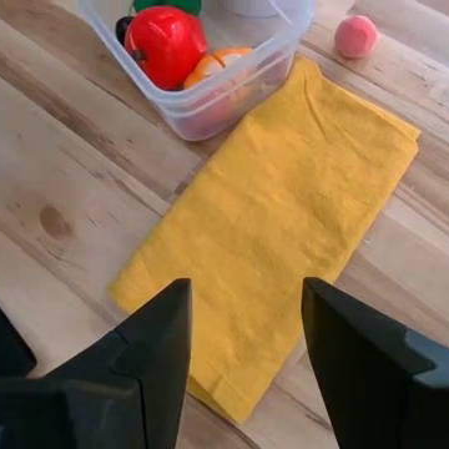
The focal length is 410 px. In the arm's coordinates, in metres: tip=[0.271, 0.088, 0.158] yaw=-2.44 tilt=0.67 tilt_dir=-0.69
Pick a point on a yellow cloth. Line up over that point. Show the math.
Yellow cloth: pixel (265, 225)
Spot straight below the gripper: (265, 328)
Error right in the picture: about 0.001 m
Error up in the picture: about 0.070 m
Picture right, in the arm's axes = (cos(yaw), sin(yaw)) = (cos(-2.44), sin(-2.44)) = (-0.764, -0.645)
Picture up, in the arm's axes = (-sin(yaw), cos(yaw)) = (0.645, -0.764)
Move = error right * picture right + error up * picture up = 0.001 * (-0.764, -0.645) + 0.070 * (0.645, -0.764) = (0.044, -0.054) m
New position = tip + move = (0.271, 0.088) + (0.044, -0.054) = (0.315, 0.034) m
Length of the move = sqrt(0.044^2 + (-0.054)^2) = 0.070 m
Lined up already (within 0.02 m)? 0.070 >= 0.02, so no
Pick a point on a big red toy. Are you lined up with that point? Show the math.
Big red toy: pixel (165, 38)
Spot straight below the gripper: (265, 328)
Error right in the picture: about -0.063 m
Error up in the picture: about 0.198 m
Picture right, in the arm's axes = (cos(yaw), sin(yaw)) = (cos(-2.44), sin(-2.44)) = (-0.764, -0.645)
Picture up, in the arm's axes = (-sin(yaw), cos(yaw)) = (0.645, -0.764)
Move = error right * picture right + error up * picture up = -0.063 * (-0.764, -0.645) + 0.198 * (0.645, -0.764) = (0.176, -0.111) m
New position = tip + move = (0.271, 0.088) + (0.176, -0.111) = (0.447, -0.023) m
Length of the move = sqrt(0.176^2 + (-0.111)^2) = 0.208 m
Lined up (within 0.02 m)? 0.208 >= 0.02, so no
